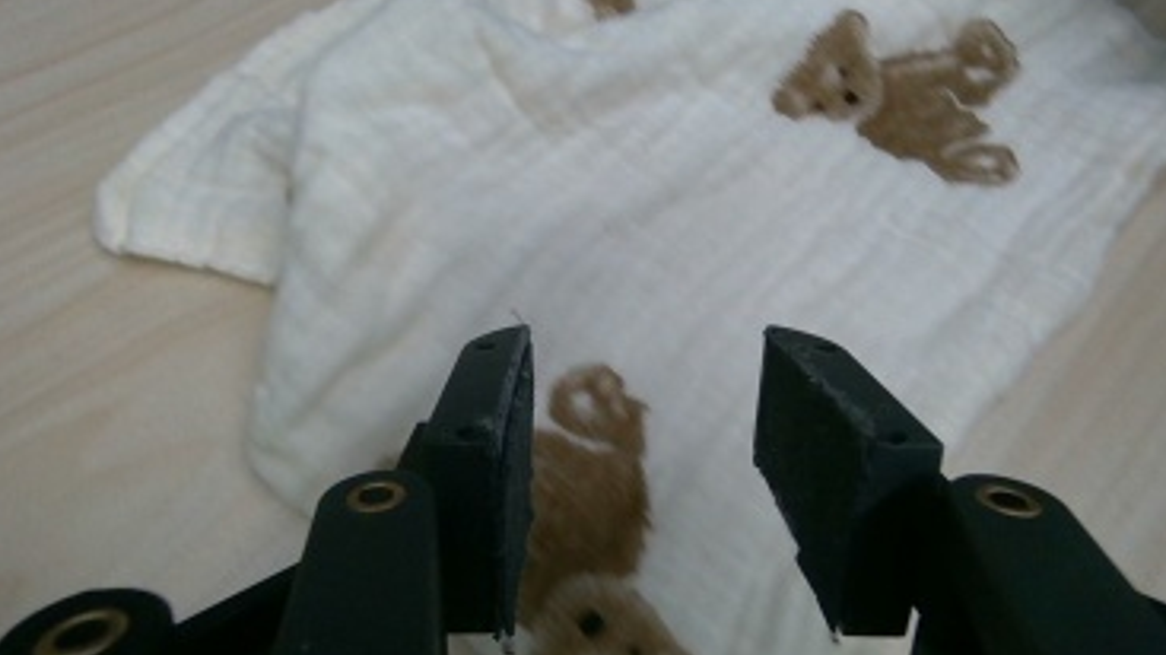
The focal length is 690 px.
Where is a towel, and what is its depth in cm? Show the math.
Position in the image: (471, 160)
Edge pixels: (321, 11), (975, 416)
Apparent size = √((975 − 321)² + (416 − 11)²) = 769 px
Real size ≈ 22.4 cm
Distance from the camera = focal length × real size / apparent size = 690 × 22.4 / 769 = 20.1 cm
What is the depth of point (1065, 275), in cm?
19.3
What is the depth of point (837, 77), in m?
0.223
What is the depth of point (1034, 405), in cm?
17.3
